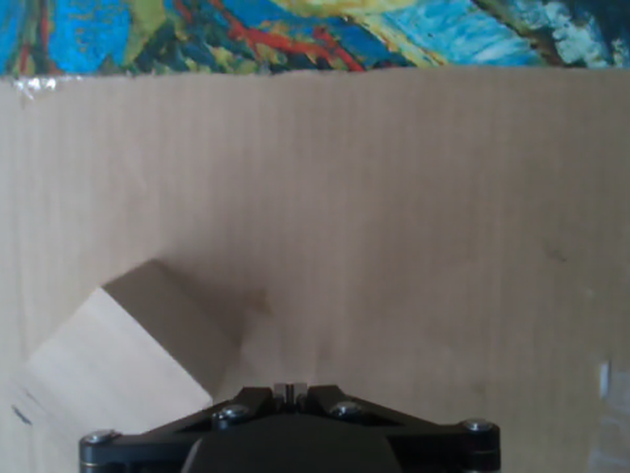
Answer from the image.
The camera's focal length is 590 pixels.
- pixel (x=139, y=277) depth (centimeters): 25.3
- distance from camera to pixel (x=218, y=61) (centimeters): 26.7
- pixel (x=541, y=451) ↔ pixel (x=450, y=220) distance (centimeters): 11.7
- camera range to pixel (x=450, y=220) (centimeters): 26.9
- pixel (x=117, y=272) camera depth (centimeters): 27.8
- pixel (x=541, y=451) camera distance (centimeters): 28.1
